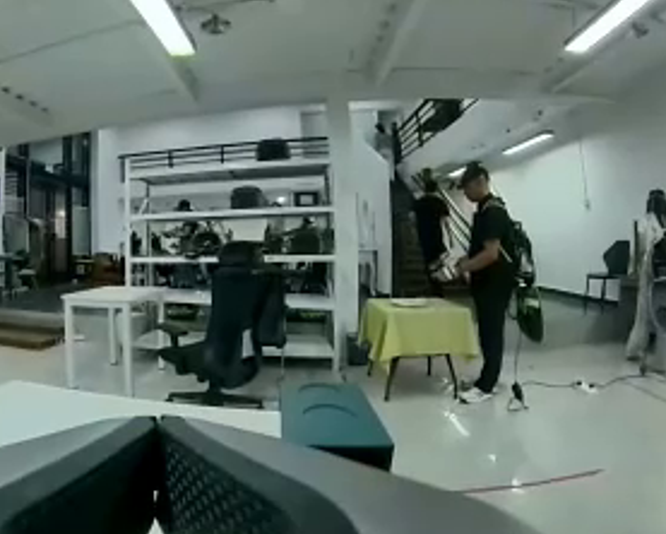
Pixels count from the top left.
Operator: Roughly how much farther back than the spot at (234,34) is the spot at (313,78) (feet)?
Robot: 3.5
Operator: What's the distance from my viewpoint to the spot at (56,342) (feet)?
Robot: 10.5
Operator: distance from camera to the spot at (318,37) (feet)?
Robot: 9.9
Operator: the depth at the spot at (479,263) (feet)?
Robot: 9.4
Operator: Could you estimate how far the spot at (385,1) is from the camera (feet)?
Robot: 8.5
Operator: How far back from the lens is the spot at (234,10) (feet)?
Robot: 7.8
